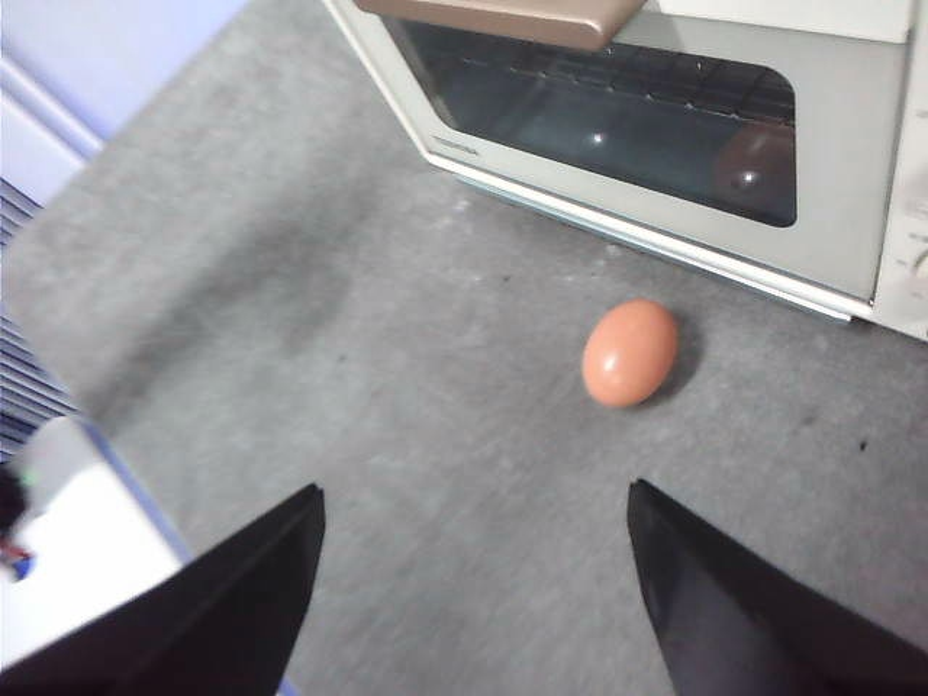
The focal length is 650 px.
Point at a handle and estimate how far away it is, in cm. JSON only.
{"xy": [585, 25], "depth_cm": 21.2}
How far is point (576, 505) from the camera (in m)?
0.33
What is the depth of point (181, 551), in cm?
41.4
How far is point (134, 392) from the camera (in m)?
0.51
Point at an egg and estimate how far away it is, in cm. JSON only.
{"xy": [630, 351], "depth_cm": 32.0}
